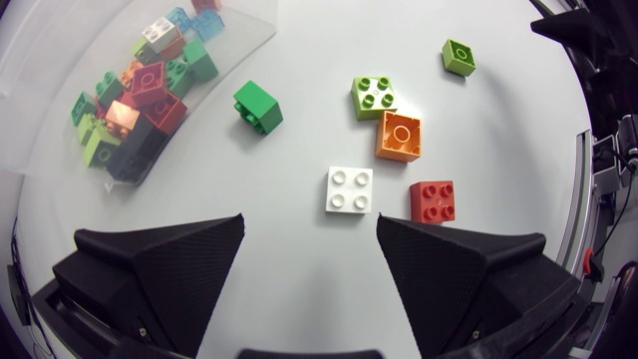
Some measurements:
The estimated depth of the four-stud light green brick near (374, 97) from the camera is 6.5 inches.
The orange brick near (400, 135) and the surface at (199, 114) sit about 7.0 inches from each other.
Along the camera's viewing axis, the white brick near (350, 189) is 6.1 inches out.
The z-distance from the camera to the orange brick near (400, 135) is 6.6 inches.
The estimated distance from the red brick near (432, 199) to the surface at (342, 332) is 5.0 inches.
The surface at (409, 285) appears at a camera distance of 2.9 inches.
